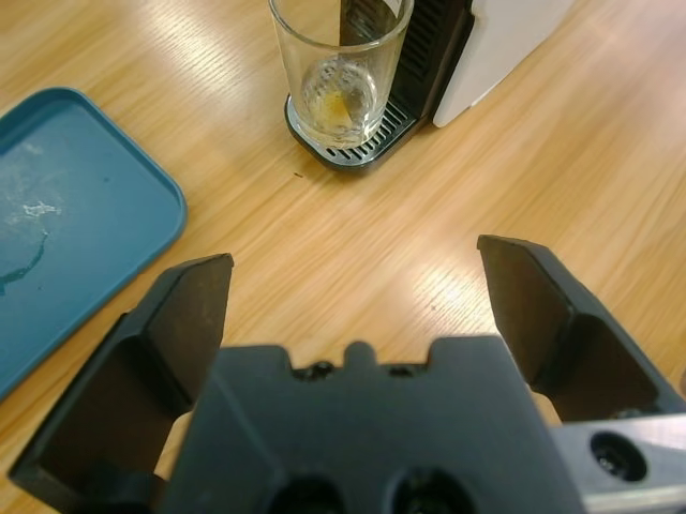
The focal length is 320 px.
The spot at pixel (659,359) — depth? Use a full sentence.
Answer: From where the picture was taken, the spot at pixel (659,359) is about 24.0 cm away.
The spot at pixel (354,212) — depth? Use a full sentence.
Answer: From where the picture was taken, the spot at pixel (354,212) is about 24.8 cm away.
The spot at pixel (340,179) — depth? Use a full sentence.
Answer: From where the picture was taken, the spot at pixel (340,179) is about 25.4 cm away.
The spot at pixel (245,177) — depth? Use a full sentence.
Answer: From where the picture was taken, the spot at pixel (245,177) is about 24.8 cm away.
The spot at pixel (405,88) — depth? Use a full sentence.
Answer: From where the picture was taken, the spot at pixel (405,88) is about 22.9 cm away.
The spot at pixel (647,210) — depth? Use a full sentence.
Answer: From where the picture was taken, the spot at pixel (647,210) is about 26.8 cm away.
